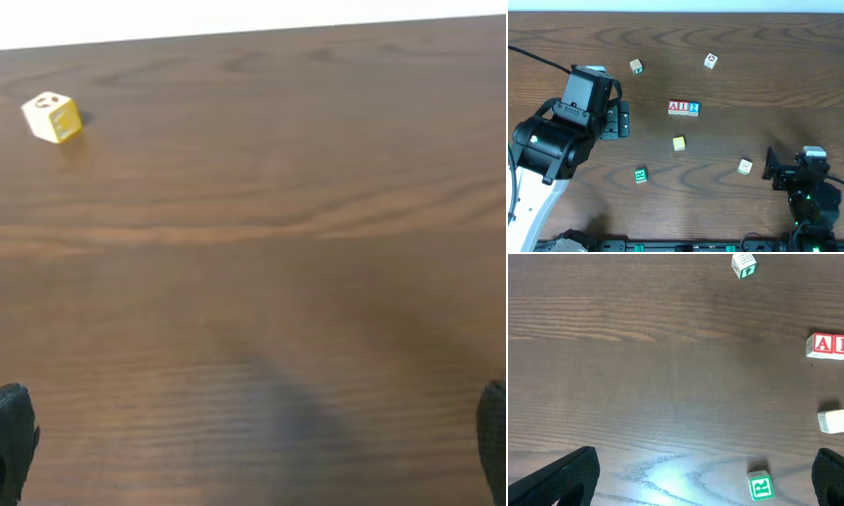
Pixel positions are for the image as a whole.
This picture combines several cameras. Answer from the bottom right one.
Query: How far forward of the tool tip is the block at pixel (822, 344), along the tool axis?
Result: approximately 260 mm
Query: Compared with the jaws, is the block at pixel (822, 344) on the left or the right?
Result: right
